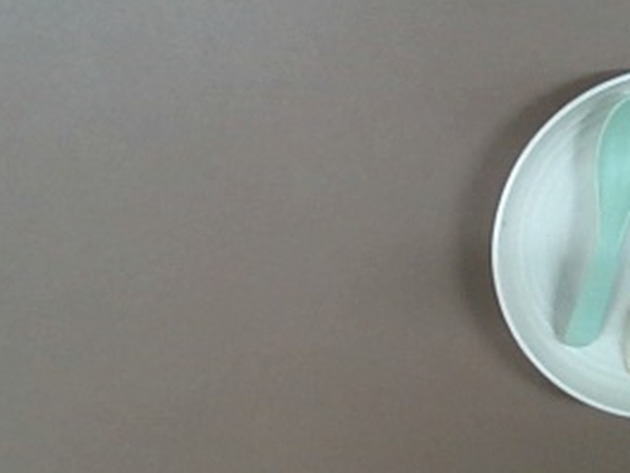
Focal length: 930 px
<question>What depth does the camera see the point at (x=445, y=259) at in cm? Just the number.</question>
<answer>52.8</answer>
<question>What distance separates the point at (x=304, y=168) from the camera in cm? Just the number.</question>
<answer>52.3</answer>
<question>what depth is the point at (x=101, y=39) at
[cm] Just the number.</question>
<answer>51.6</answer>
